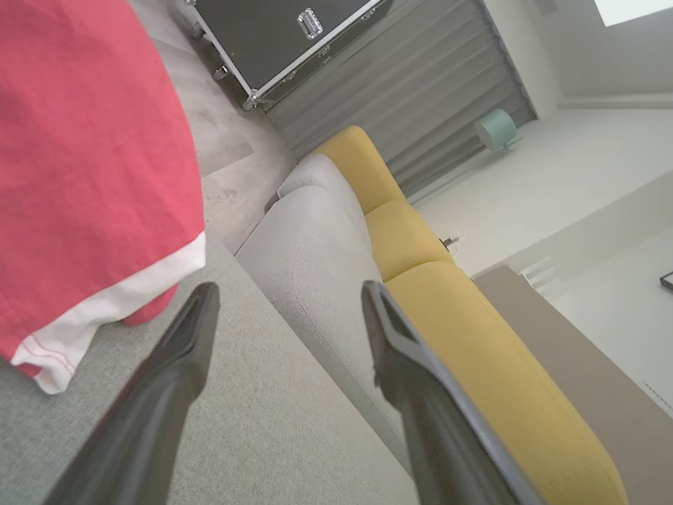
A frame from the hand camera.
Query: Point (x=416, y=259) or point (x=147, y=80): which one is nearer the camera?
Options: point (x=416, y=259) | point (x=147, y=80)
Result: point (x=147, y=80)
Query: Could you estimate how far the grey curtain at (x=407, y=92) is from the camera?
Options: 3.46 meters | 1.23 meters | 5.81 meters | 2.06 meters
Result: 3.46 meters
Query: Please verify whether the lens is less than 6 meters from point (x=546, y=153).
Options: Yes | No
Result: Yes
